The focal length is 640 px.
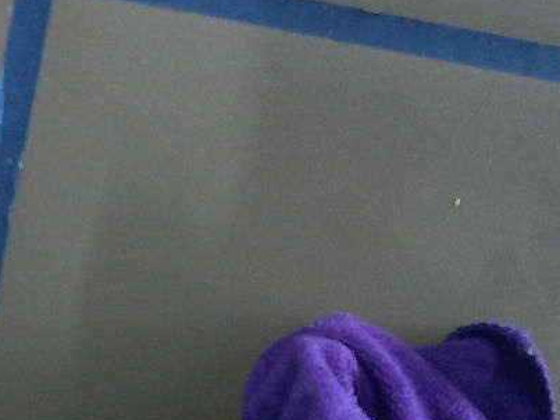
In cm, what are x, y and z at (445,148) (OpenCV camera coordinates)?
(4.7, -1.7, 17.9)

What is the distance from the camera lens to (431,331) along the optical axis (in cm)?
18.3

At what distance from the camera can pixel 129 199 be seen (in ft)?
0.585

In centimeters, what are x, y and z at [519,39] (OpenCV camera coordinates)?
(6.8, -4.8, 17.8)

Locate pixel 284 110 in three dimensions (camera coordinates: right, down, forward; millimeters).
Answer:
(1, -28, 177)

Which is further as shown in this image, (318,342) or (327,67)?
(327,67)

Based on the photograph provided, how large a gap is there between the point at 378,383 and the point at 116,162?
0.296 feet

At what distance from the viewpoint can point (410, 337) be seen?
18.3cm

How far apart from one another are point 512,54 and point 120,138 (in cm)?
11.2

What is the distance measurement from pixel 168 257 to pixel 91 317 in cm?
2.7

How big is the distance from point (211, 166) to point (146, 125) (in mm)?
21

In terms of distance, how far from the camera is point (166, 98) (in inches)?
6.95

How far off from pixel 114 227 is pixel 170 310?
2.8cm

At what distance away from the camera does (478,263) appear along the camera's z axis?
7.16 inches

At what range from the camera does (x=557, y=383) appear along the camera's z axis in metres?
0.185

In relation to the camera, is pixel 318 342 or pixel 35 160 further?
pixel 35 160

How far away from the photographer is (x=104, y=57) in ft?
0.575

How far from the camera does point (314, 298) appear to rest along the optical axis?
7.15 inches

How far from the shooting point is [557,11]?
6.96 inches

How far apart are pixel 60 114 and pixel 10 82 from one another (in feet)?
0.052
